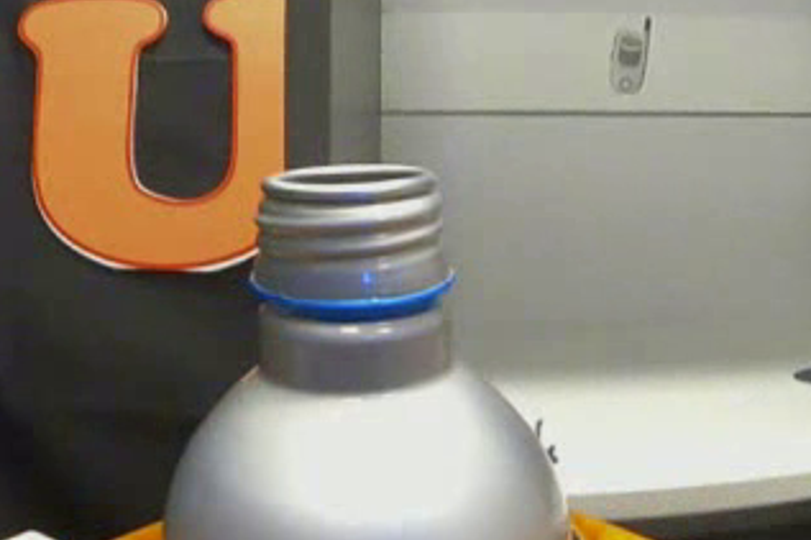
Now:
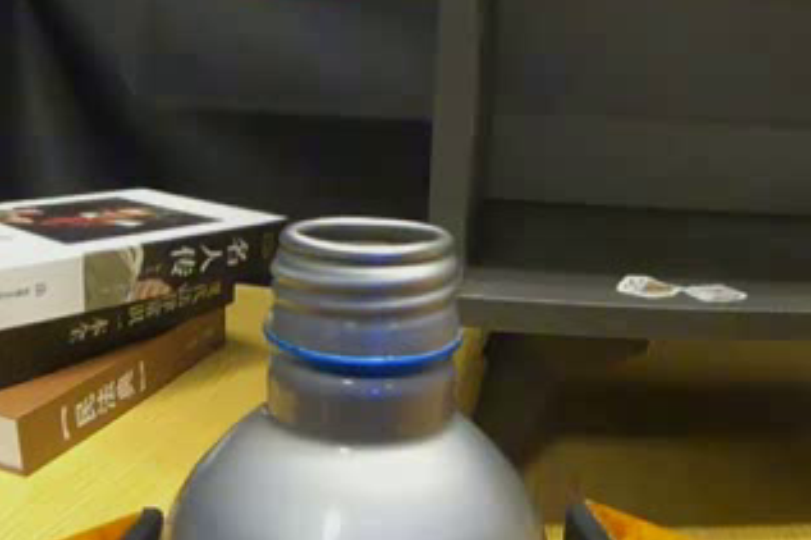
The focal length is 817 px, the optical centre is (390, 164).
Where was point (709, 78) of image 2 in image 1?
hidden
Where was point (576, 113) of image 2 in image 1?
hidden
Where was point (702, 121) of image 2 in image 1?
hidden
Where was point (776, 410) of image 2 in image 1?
out of view
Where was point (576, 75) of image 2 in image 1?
hidden
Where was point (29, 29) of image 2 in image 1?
out of view
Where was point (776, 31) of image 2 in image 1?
hidden
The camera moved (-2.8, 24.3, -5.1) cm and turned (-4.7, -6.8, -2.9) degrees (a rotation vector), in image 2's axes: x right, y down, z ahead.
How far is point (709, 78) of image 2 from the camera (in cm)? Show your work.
Match in image 1: hidden, so can't triangulate
Estimated depth ≈ 55.4 cm
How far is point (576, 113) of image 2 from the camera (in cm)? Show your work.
Match in image 1: hidden, so can't triangulate
Estimated depth ≈ 57.2 cm
